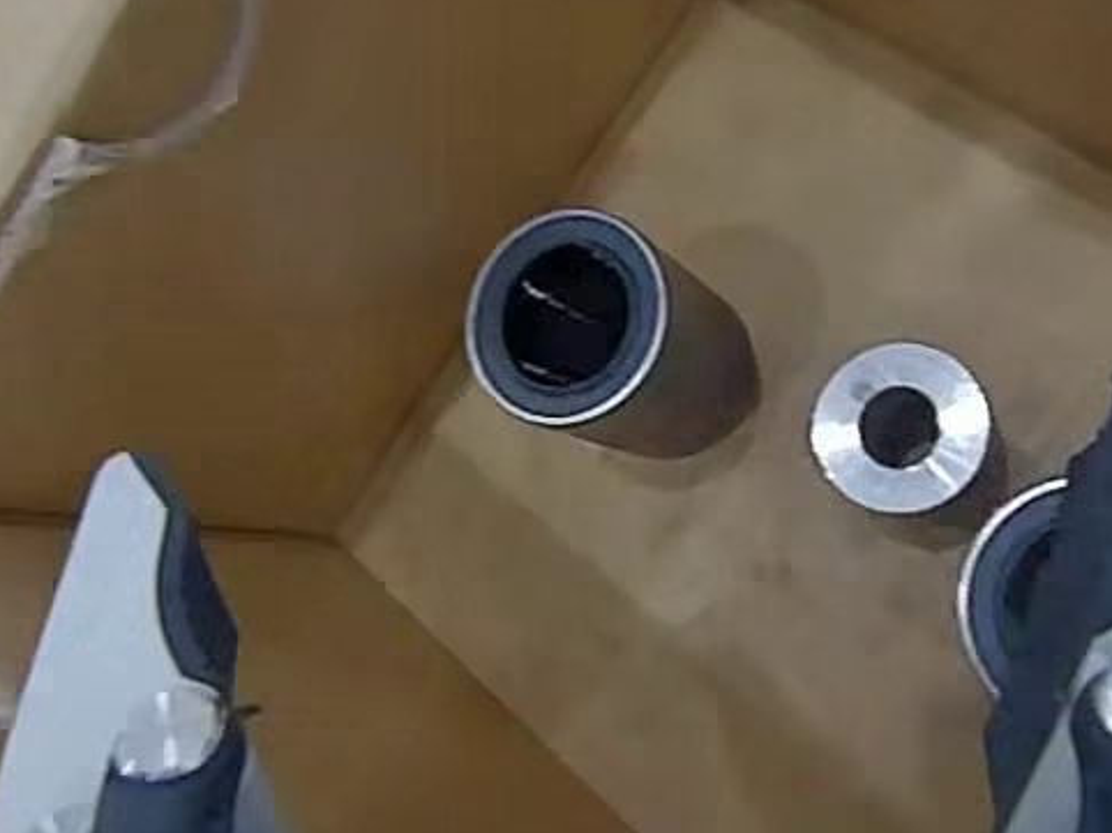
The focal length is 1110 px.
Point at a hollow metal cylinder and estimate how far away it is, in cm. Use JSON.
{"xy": [681, 372], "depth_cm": 25.6}
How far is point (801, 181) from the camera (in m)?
0.309
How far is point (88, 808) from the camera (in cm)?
8.2
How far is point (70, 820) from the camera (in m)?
0.082
